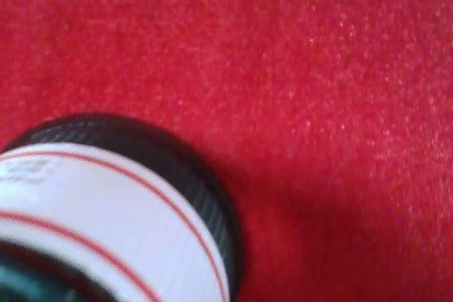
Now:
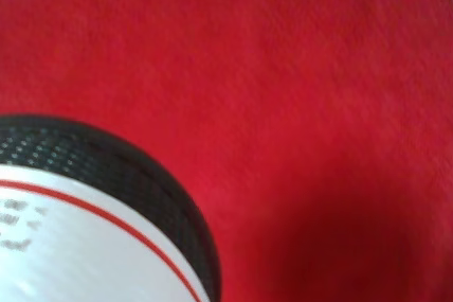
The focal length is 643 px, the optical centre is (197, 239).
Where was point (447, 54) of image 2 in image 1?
out of view
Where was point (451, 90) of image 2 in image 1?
out of view
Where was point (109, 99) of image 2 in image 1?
out of view
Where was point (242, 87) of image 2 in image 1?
out of view
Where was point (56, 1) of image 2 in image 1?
out of view
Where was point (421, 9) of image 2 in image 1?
out of view
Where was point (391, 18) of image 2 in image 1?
out of view
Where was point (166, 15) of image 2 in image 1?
out of view
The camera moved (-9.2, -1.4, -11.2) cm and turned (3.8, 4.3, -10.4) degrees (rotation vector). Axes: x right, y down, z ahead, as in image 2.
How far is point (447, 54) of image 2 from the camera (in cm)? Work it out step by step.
In image 1: out of view, so can't triangulate
Depth ≈ 26.1 cm
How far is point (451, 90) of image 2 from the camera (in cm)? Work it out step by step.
In image 1: out of view, so can't triangulate
Depth ≈ 26.6 cm
